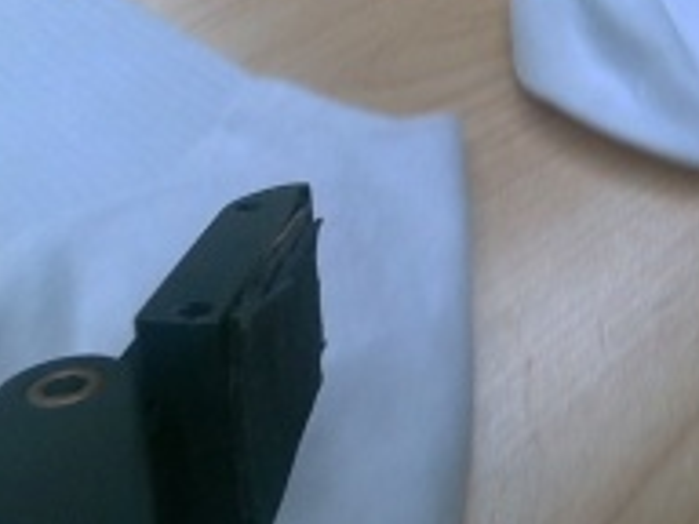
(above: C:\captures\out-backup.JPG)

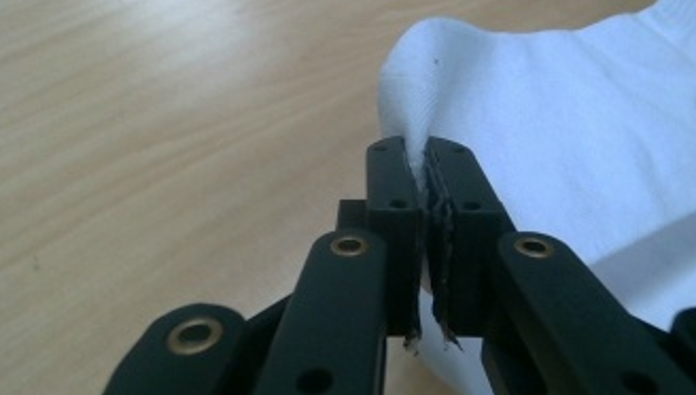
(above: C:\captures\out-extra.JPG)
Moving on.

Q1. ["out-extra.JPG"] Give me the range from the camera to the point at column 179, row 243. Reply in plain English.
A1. Depth: 7.6in.

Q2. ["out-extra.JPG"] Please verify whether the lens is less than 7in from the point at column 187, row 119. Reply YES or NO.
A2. NO.

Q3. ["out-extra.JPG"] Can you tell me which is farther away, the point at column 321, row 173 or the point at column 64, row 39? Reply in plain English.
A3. That's the point at column 64, row 39.

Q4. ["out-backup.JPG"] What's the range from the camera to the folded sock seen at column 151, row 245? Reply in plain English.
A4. Depth: 6.1in.

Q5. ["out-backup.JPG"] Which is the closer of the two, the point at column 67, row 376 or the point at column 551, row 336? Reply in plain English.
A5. Going with the point at column 67, row 376.

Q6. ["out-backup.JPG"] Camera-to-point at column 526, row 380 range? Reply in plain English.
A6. Looks like 5.6in.

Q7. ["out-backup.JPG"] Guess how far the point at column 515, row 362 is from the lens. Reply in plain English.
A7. Looks like 5.7in.

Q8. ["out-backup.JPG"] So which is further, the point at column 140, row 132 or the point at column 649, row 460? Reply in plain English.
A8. Probably the point at column 140, row 132.

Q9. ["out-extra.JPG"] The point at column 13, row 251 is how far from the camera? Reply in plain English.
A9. I'd say 7.7in.

